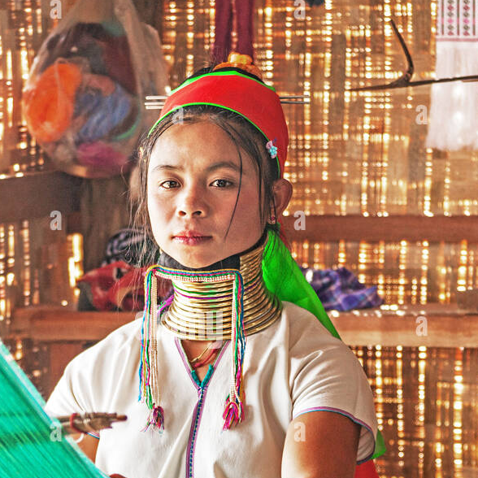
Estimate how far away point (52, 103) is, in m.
3.58
